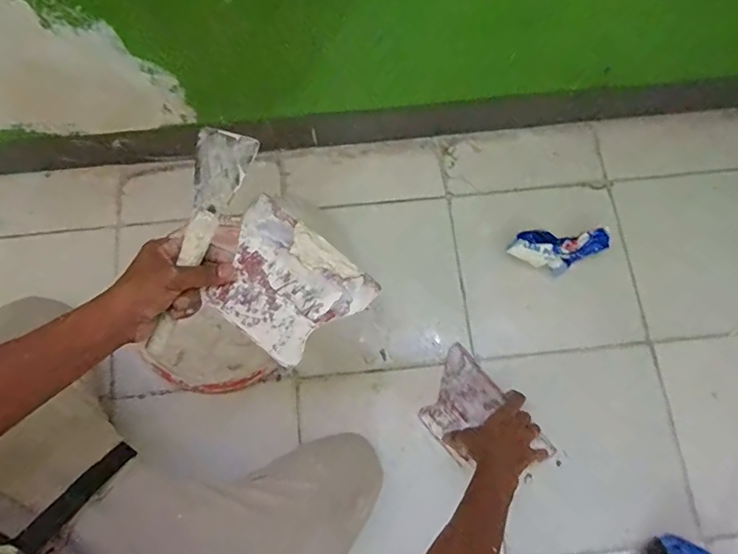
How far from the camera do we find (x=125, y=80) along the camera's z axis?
717 millimetres

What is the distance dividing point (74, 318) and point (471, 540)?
1.457 feet

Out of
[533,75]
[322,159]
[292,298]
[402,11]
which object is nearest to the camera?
[292,298]

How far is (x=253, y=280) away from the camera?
535mm

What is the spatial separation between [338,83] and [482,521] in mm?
658

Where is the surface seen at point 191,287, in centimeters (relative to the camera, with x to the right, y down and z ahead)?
(-18.9, 1.1, 52.5)

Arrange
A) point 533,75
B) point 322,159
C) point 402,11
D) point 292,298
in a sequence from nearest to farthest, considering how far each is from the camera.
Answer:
point 292,298 < point 402,11 < point 533,75 < point 322,159

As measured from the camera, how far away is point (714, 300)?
2.806ft

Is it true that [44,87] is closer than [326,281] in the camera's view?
No

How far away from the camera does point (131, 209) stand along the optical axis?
90.2cm

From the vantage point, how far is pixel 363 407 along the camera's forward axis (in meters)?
0.798

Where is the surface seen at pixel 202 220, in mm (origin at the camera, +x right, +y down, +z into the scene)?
(-175, -59, 517)

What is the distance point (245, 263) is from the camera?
0.537m

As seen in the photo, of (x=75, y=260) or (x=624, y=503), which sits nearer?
(x=624, y=503)

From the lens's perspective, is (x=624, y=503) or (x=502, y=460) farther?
(x=624, y=503)

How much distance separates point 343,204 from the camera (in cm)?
88.3

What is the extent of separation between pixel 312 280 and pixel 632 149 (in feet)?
2.412

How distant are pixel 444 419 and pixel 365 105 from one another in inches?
21.04

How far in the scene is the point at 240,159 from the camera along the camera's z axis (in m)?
0.513

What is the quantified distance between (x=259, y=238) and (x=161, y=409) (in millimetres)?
420

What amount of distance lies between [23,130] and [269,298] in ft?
1.866

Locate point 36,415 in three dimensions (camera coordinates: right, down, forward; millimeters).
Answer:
(-378, 157, 561)

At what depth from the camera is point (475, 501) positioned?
540mm
